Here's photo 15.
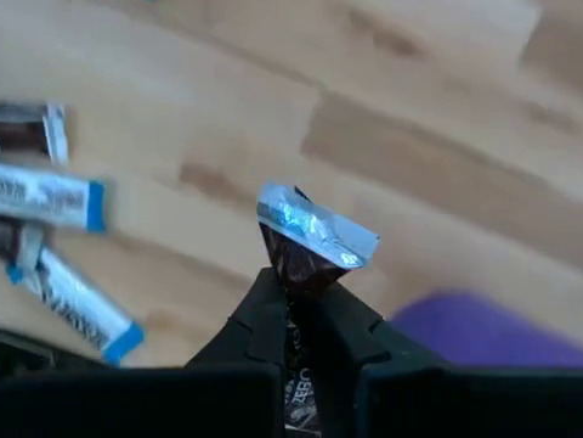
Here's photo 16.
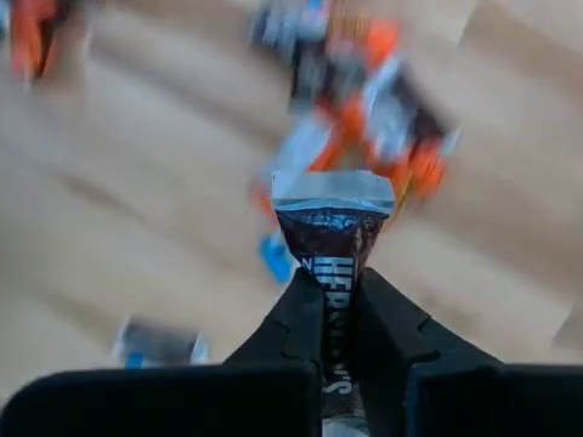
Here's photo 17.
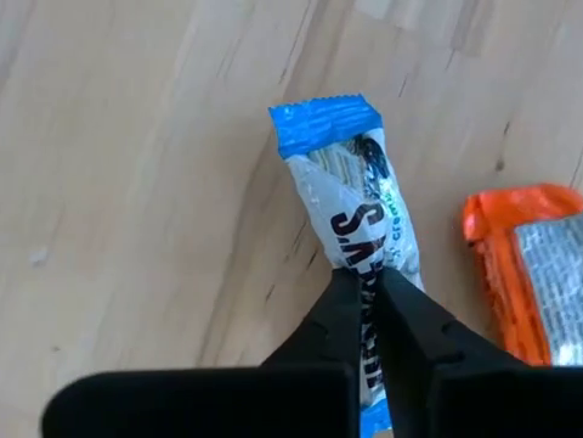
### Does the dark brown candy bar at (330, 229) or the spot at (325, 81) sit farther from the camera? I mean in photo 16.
The spot at (325, 81)

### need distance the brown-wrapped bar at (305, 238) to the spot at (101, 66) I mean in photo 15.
19.8 centimeters

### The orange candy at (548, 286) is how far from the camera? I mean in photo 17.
8.9 centimeters

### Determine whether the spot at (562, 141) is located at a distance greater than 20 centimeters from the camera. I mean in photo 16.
Yes

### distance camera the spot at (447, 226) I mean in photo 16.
29.5 centimeters

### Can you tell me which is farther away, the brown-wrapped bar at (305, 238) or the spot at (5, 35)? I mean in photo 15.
The spot at (5, 35)

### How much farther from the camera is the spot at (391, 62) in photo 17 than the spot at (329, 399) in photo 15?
2.6 centimeters

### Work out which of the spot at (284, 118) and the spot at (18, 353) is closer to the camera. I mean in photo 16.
The spot at (284, 118)

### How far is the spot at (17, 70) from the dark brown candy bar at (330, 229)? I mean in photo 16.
32.2 centimeters

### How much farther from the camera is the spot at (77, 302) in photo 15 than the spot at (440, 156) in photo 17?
13.9 centimeters

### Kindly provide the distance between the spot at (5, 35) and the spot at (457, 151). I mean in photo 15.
28.0 centimeters

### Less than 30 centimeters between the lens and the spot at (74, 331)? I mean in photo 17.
Yes

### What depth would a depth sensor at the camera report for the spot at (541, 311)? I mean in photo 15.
30.1 centimeters

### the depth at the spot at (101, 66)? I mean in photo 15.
22.2 centimeters

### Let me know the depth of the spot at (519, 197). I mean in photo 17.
9.2 centimeters

